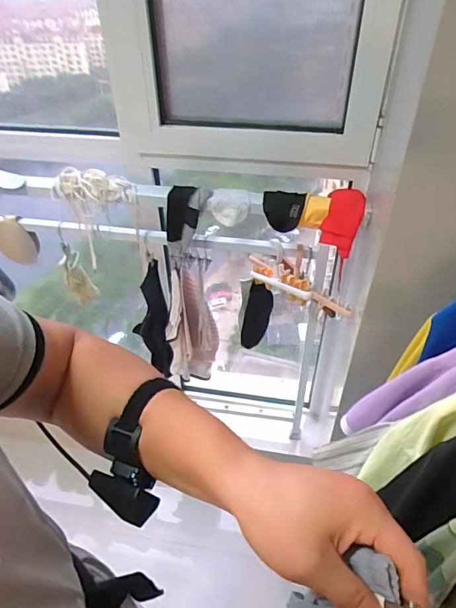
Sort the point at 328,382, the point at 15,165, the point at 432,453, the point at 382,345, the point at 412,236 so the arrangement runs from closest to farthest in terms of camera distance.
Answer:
the point at 432,453 < the point at 412,236 < the point at 382,345 < the point at 15,165 < the point at 328,382

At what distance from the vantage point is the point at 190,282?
3.988 feet

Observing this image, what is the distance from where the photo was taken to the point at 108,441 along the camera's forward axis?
15.79 inches

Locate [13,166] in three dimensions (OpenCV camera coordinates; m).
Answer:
(-0.552, -0.355, 1.112)

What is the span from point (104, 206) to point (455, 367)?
0.83 metres

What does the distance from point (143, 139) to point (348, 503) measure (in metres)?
0.97

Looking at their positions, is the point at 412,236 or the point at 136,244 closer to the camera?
the point at 412,236

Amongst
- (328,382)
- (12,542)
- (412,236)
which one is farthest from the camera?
(328,382)

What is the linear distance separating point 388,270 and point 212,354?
0.66m

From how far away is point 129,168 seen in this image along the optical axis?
1111 mm

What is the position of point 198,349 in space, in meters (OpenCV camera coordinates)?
(-0.090, 0.141, 1.325)

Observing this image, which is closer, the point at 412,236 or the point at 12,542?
the point at 12,542

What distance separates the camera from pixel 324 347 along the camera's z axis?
1636 mm

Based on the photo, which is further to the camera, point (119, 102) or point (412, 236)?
point (119, 102)

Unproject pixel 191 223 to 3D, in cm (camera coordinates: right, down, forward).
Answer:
(-8.4, -18.7, 100.5)

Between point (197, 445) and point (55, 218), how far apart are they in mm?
944

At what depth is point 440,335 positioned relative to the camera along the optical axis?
0.56 metres

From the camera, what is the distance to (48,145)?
109.8cm

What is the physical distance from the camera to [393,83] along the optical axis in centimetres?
83.0

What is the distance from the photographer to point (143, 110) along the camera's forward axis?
1.01m

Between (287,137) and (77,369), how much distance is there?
74.8 cm

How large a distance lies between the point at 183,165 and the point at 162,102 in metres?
0.15

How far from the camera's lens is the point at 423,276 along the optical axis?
2.702 feet
